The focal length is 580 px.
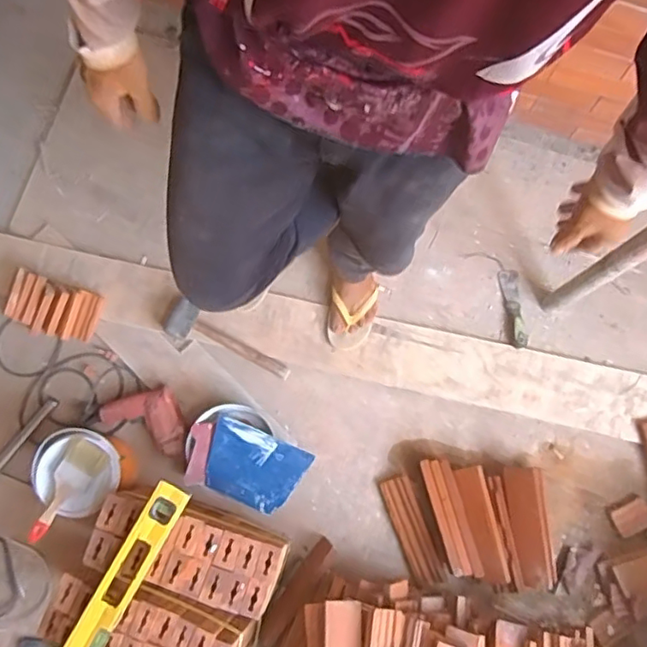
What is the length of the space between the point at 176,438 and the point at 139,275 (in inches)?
15.82

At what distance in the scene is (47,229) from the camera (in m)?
1.38

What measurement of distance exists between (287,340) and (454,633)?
668mm

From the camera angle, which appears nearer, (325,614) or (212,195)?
(212,195)

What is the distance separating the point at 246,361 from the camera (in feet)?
4.33

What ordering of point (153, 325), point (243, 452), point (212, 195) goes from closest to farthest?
point (212, 195), point (243, 452), point (153, 325)

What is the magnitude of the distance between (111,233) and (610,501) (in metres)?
1.29

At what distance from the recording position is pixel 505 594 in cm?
124.1

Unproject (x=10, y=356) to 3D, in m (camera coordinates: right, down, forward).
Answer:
(-0.723, 0.076, 1.348)

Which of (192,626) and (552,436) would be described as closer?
(192,626)

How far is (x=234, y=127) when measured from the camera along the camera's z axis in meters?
0.61

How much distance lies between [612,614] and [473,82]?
1.19 metres

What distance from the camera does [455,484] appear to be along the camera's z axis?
1217 millimetres

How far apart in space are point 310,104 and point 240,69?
0.07 metres

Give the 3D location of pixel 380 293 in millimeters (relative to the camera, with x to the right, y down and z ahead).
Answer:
(132, -68, 1348)

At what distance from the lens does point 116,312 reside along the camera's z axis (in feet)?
4.48

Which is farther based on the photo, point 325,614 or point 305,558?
point 305,558

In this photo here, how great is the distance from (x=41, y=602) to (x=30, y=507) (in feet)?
0.68

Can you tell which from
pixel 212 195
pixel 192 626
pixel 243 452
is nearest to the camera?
pixel 212 195

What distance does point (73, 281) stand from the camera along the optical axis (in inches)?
53.81

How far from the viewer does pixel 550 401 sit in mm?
1318

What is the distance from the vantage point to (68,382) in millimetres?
1332

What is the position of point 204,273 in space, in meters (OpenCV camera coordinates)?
(-0.145, -0.061, 0.708)
